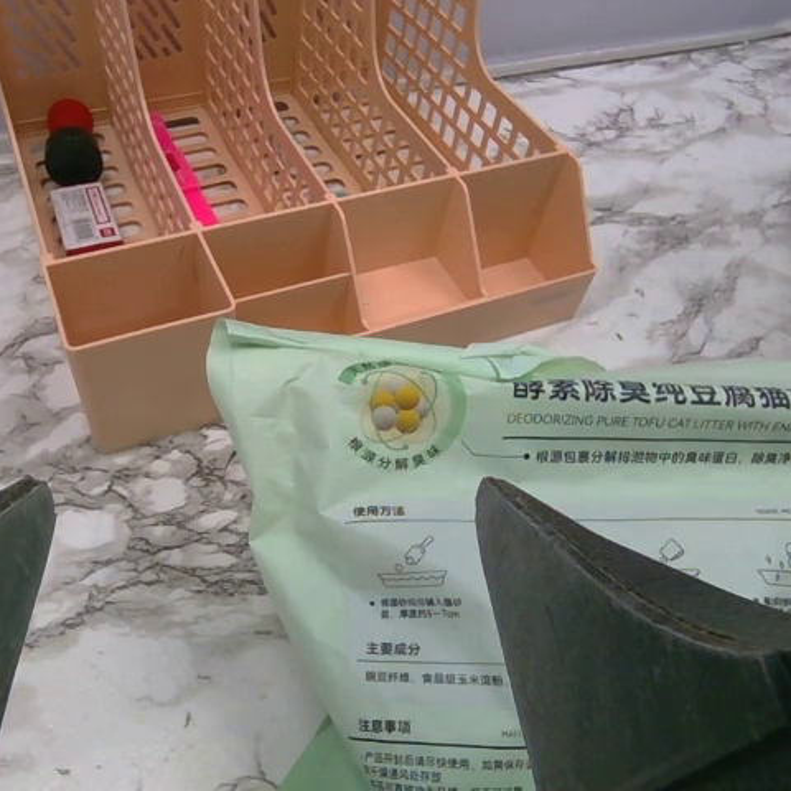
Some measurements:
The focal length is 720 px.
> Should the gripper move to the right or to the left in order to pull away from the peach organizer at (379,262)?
Left
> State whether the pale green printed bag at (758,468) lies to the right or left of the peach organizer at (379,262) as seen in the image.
Right
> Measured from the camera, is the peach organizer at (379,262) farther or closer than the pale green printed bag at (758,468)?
Farther
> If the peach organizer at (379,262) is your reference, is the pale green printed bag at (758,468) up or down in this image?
Down
